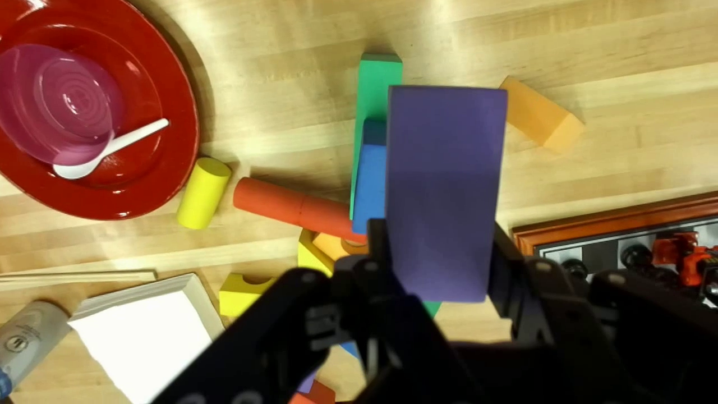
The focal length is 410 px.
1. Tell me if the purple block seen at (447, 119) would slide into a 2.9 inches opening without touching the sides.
yes
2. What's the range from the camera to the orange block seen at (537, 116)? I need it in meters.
Roughly 0.396 meters from the viewpoint.
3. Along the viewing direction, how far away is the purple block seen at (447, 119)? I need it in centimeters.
Somewhere near 13.2 centimeters.
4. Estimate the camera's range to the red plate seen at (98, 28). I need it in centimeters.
It's about 40.5 centimeters away.
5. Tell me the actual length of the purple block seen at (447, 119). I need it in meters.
Roughly 0.074 meters at its longest.
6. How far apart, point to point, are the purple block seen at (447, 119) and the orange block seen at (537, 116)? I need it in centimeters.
30.5 centimeters or so.
